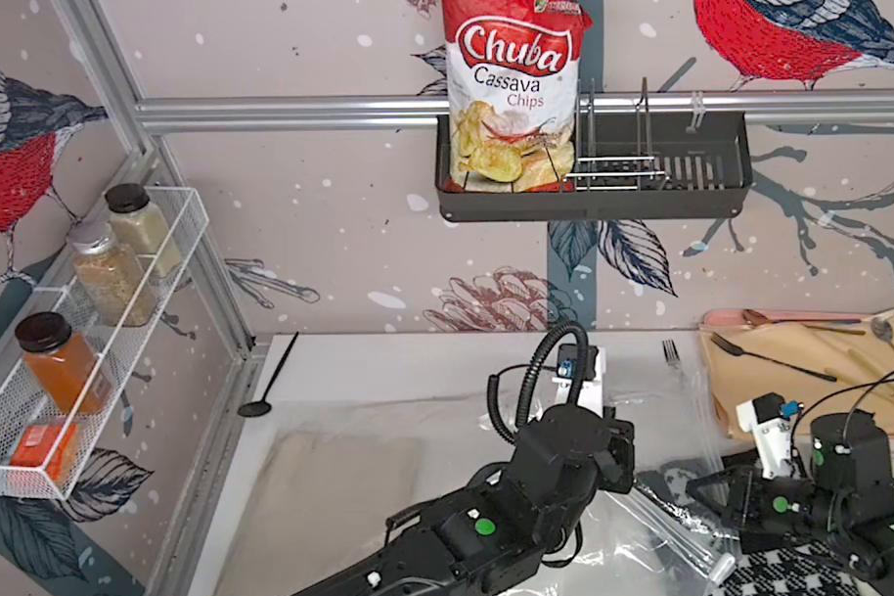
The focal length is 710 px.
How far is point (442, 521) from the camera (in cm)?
54.7
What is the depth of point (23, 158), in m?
0.790
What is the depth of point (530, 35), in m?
0.787
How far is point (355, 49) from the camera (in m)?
0.924
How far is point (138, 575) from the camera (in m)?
0.980
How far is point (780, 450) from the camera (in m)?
0.754
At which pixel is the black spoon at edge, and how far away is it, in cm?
(260, 409), 114.1 cm
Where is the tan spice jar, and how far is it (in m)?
(112, 276), 0.763 m
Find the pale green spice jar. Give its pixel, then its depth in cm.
(140, 224), 82.0 cm
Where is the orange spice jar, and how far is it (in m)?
(61, 362), 0.678 m
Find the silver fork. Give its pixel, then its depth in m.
(672, 354), 1.212 m
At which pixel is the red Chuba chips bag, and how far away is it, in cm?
(513, 42), 79.6 cm
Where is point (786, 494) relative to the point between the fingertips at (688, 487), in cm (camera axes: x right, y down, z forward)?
7.9, -0.7, -10.3
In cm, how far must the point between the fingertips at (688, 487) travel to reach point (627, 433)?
20.6
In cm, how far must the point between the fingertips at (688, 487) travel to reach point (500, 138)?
47.0
